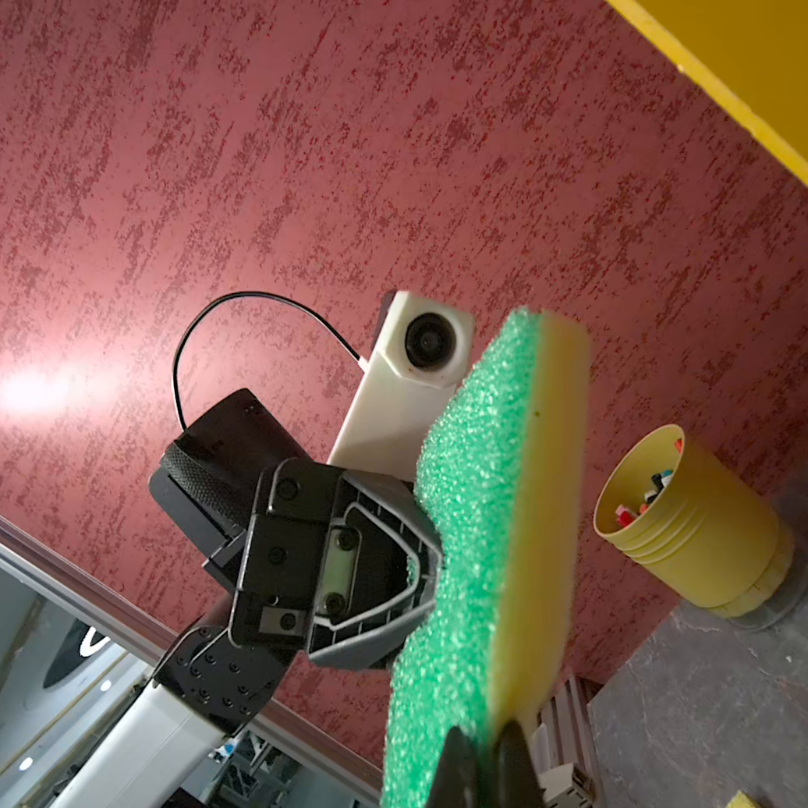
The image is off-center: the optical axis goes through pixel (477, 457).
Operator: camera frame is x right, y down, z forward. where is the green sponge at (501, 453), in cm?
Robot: (0.6, 0.0, 10.7)
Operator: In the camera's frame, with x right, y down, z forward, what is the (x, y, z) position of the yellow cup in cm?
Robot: (19.2, 6.3, 42.5)
